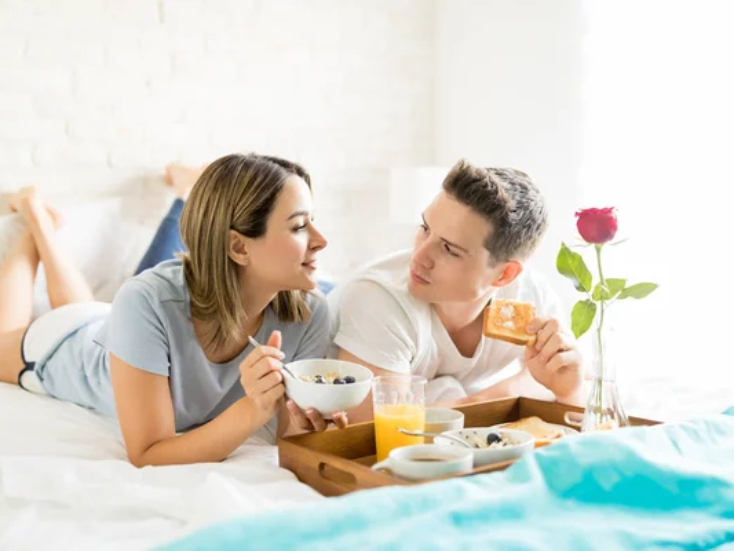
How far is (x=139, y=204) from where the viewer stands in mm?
3242

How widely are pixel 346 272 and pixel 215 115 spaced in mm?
954

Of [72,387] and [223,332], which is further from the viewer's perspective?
[72,387]

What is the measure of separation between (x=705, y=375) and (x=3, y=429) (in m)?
1.85

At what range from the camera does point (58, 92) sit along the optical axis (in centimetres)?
308

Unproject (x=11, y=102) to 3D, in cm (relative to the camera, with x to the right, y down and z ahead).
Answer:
(-129, -63, 300)

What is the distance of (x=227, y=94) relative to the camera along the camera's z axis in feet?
11.4

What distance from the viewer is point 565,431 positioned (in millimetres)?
1542

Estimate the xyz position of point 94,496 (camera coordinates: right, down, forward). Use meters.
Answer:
(-0.42, 0.34, 1.28)

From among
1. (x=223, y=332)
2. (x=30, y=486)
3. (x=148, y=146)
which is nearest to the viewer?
(x=30, y=486)

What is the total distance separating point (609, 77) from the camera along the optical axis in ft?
11.3

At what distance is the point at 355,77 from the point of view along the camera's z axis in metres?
3.87

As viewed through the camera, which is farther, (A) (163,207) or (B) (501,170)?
(A) (163,207)

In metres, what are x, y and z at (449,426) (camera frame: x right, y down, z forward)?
(0.14, 0.26, 1.43)

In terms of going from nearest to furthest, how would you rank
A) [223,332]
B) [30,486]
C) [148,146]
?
[30,486], [223,332], [148,146]

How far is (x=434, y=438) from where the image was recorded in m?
1.35

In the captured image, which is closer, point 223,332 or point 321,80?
point 223,332

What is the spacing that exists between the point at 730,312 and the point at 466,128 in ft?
5.08

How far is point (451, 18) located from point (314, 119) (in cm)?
93

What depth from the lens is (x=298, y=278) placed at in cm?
177

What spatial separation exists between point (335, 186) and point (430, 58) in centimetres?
88

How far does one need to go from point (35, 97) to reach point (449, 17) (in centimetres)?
204

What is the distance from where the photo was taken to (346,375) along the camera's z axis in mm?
1538
